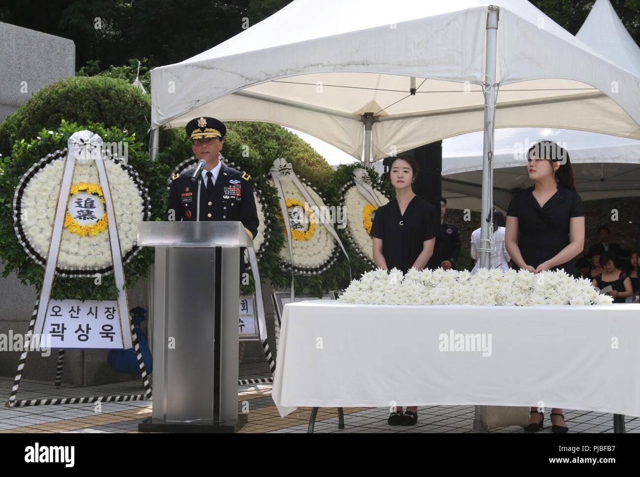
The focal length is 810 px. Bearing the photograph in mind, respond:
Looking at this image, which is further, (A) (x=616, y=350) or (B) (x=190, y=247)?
(B) (x=190, y=247)

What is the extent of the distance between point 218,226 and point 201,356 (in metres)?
0.79

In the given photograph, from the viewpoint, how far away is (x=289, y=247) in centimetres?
740

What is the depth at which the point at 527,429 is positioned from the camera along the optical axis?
507 cm

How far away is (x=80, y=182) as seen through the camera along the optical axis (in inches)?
243

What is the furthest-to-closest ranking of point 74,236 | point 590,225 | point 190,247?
1. point 590,225
2. point 74,236
3. point 190,247

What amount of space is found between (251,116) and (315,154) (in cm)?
121

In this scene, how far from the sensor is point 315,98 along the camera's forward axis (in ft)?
26.3

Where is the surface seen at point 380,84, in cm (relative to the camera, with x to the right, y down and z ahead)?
(60, -153, 797)

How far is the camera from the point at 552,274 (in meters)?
4.30

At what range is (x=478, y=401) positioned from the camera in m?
4.02

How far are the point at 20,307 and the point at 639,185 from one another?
965 cm

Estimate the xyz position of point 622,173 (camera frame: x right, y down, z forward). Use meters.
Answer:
(4.69, -1.01, 12.50)

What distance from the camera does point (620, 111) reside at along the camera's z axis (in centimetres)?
674

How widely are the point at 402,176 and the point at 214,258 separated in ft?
4.52

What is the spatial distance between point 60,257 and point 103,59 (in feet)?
65.8

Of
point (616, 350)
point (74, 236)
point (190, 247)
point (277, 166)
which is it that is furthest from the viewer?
point (277, 166)

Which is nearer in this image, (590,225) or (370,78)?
(370,78)

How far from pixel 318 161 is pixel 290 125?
65cm

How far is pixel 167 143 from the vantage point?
23.2 feet

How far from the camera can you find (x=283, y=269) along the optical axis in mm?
7363

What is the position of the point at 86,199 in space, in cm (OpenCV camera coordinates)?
(-179, -30, 618)

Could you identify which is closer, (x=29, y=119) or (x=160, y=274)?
(x=160, y=274)
